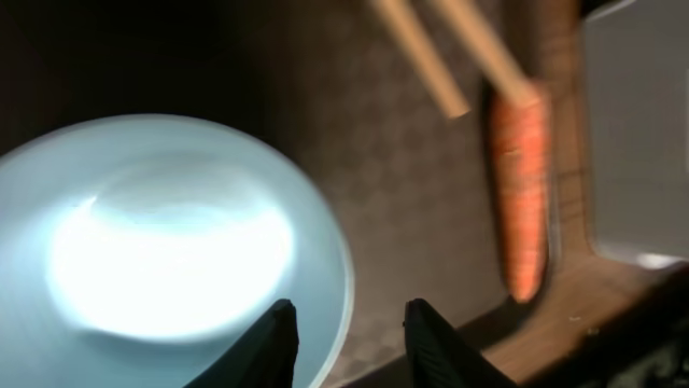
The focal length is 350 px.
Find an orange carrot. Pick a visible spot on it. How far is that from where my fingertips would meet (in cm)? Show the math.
Where the fingertips would meet: at (343, 318), depth ≈ 9.5 cm
Orange carrot: at (520, 136), depth ≈ 17.5 cm
Forward = object depth - fingertip depth = 17.5 - 9.5 = 8.0 cm
Right of the fingertips ≈ 8.8 cm
Down from the fingertips ≈ -6.3 cm
Distance = √(forward² + right² + down²) = √(8.0² + 8.8² + (-6.3)²) = 13.5 cm
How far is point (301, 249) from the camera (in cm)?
14.9
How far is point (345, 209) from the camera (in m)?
0.174
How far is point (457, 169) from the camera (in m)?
0.194
